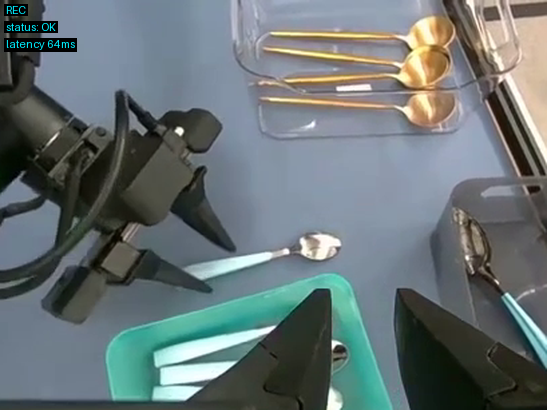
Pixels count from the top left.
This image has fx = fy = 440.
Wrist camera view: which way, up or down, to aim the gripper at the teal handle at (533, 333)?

down

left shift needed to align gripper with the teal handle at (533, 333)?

no

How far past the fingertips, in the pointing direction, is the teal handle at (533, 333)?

9.3 in

